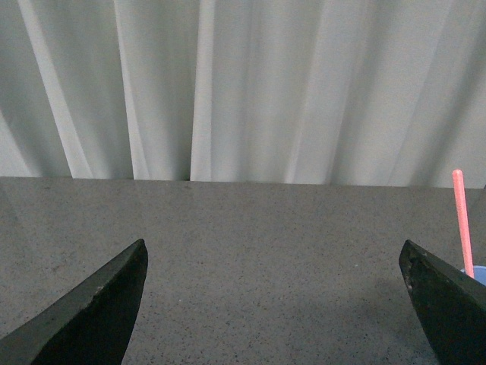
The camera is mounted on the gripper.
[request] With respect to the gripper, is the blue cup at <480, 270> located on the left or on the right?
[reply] Right.
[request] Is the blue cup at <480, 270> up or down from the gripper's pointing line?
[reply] Down.
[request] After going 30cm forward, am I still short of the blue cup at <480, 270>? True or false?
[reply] False.
